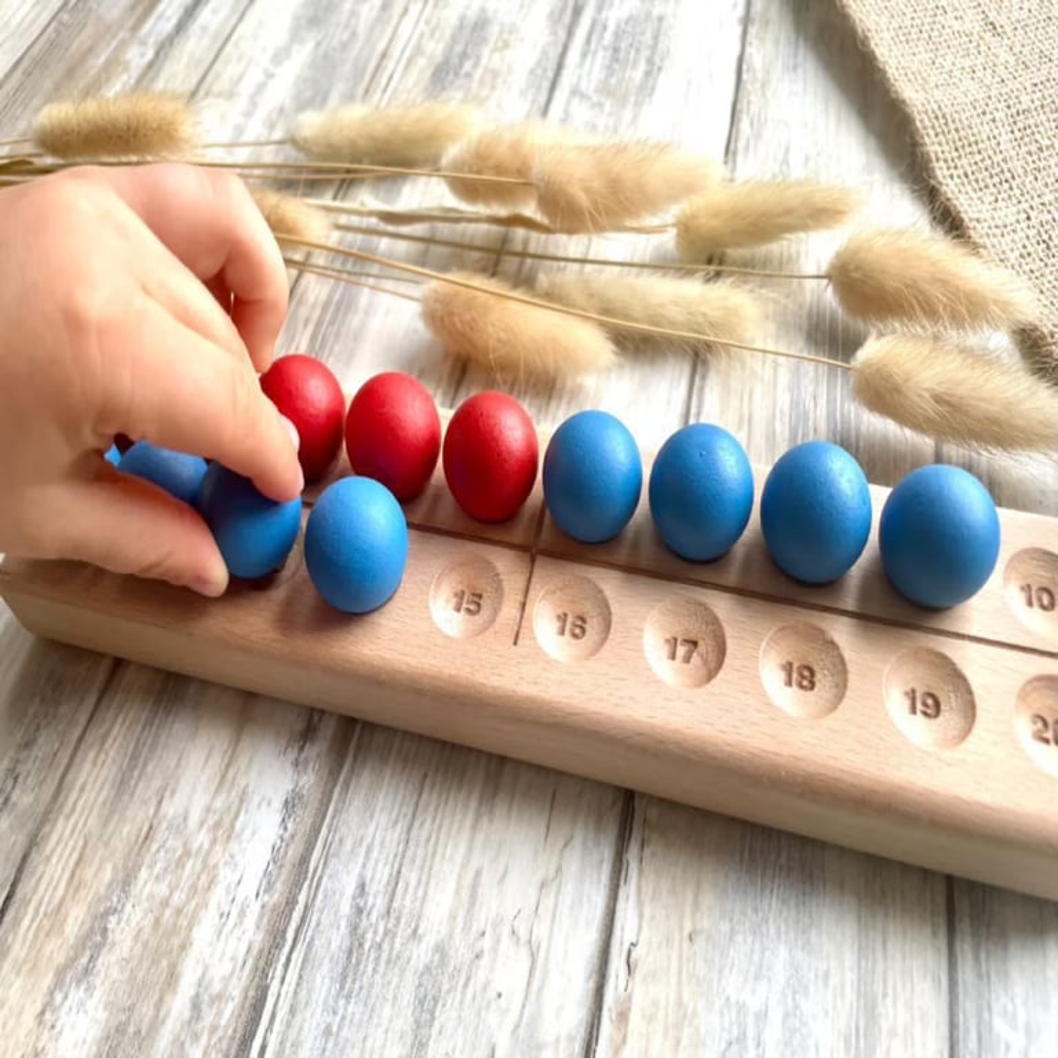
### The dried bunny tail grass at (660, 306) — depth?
13.3 in.

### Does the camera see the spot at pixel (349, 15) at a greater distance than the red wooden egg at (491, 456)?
Yes.

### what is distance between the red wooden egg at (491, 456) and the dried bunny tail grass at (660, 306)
2.7 in.

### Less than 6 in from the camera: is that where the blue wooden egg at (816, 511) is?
No.

